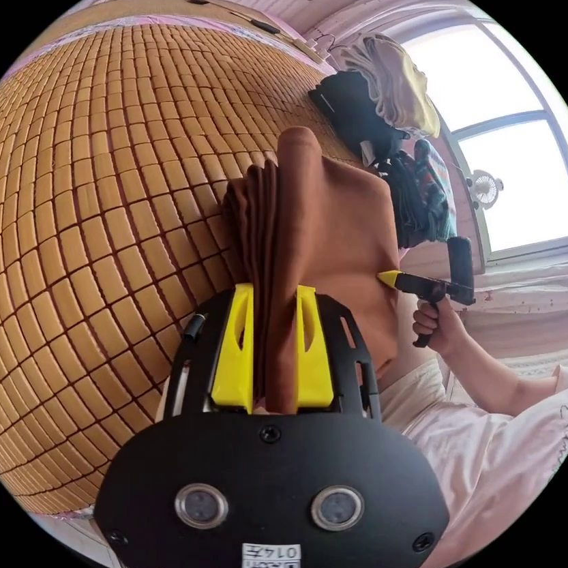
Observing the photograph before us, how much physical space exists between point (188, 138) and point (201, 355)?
272 mm

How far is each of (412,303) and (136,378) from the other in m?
0.575

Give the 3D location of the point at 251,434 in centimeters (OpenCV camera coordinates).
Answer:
(-0.9, 4.3, 4.5)

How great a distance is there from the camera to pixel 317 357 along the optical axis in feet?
0.247

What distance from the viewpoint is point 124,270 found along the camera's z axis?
142mm

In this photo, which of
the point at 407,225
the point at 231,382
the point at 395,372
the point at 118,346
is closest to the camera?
the point at 231,382

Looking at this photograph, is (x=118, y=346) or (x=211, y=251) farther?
(x=211, y=251)

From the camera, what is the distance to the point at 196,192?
7.65 inches

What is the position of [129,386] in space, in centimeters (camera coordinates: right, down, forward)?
(-14.2, 9.6, 12.7)

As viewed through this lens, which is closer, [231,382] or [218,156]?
[231,382]

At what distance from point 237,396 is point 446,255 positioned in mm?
1899

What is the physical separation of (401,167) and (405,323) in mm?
507

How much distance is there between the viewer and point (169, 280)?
169 millimetres

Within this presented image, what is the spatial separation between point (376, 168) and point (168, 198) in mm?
688

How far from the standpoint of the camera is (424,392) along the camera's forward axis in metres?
0.308

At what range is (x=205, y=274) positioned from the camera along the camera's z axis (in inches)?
7.61

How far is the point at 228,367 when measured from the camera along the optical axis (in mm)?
69

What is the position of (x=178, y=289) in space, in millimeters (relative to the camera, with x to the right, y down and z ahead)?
(-105, 6, 173)

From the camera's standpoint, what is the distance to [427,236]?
536mm

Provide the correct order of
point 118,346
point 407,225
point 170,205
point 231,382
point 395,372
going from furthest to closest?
point 407,225
point 395,372
point 170,205
point 118,346
point 231,382

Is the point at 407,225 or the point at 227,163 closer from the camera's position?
the point at 227,163

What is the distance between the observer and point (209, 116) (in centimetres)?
21.3

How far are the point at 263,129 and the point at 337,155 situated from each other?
231 millimetres
